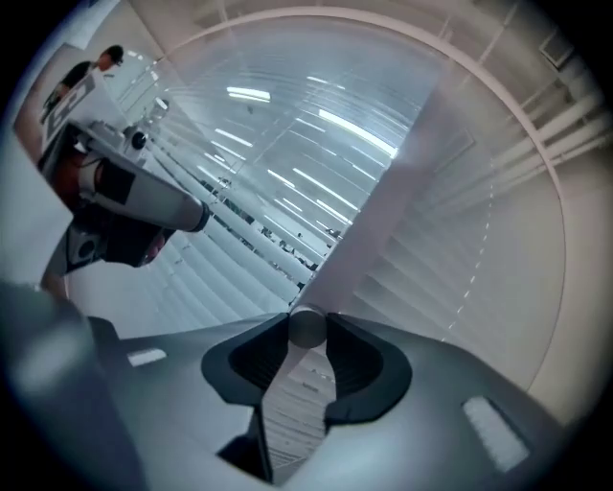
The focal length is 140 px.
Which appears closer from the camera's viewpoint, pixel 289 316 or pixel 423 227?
pixel 289 316

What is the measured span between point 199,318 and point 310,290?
0.514 ft

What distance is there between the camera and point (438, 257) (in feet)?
0.438

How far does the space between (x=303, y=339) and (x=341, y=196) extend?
140 millimetres

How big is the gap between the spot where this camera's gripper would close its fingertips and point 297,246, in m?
0.064

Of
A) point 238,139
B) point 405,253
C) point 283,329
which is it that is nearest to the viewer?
point 283,329

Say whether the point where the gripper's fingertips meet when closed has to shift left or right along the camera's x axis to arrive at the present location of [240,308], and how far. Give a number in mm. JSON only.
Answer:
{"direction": "left", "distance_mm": 67}

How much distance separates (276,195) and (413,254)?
16.4 centimetres

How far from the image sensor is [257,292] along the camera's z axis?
0.146 metres

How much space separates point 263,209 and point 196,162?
0.146 m

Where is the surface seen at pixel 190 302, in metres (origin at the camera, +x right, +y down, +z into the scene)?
(-0.153, 0.078, 0.150)

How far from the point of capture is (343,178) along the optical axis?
15.2 cm

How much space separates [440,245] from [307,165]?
7.16 inches

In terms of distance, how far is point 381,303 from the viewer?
131 mm

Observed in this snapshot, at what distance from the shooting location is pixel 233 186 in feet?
0.525

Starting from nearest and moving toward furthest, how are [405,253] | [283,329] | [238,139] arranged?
[283,329], [405,253], [238,139]

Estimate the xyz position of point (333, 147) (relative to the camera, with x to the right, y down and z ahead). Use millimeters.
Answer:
(32, -118, 158)

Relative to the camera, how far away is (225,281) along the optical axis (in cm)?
14.9

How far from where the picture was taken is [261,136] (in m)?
0.166

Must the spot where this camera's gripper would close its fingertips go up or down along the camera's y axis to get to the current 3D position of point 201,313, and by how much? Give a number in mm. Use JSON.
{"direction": "down", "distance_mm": 35}

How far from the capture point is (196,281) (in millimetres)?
152

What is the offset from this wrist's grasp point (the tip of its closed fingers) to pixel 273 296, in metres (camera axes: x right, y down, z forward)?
(-0.029, 0.003, 0.037)

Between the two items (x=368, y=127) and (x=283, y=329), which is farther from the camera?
(x=368, y=127)

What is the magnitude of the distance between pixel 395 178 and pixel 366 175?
0.038 metres

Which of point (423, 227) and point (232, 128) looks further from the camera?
point (232, 128)

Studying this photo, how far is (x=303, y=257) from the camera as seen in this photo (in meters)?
0.146

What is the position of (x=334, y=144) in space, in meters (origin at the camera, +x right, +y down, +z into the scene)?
(0.034, -0.123, 0.158)
